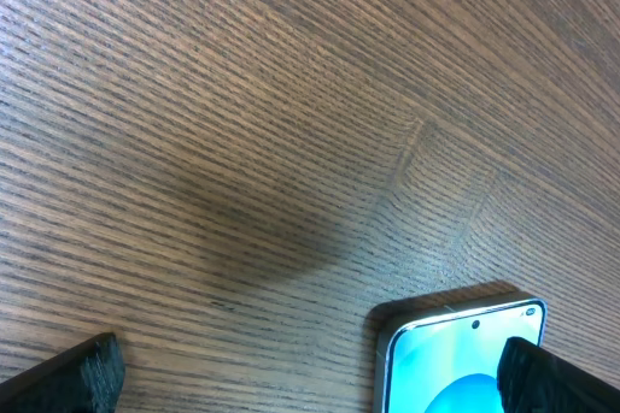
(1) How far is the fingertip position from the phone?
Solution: 0.06 m
